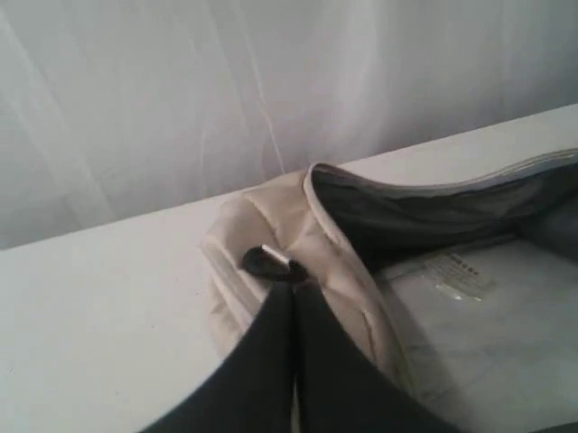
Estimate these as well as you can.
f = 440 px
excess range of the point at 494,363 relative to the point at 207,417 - 234 mm
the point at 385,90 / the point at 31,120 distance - 598 mm
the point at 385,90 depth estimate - 810 mm
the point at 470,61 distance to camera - 816 mm
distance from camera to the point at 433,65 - 805 mm
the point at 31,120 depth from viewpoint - 717 mm
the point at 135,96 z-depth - 728 mm
